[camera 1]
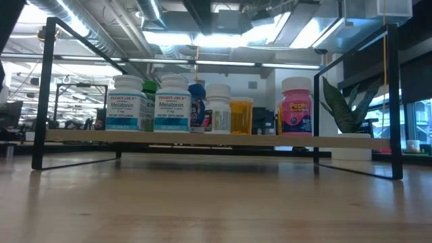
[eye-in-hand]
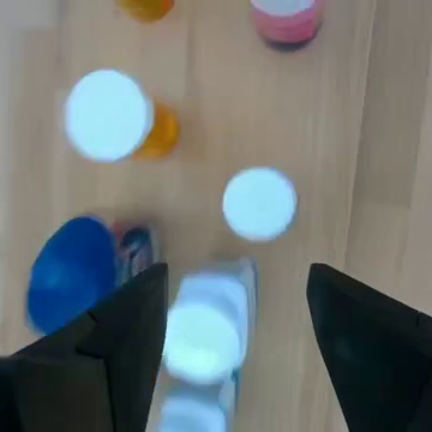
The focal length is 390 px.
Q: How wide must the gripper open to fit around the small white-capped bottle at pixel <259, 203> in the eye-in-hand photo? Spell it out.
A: Thirty-four millimetres
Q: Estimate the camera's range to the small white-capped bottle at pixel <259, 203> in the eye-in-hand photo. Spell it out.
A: One hundred seventy-nine millimetres
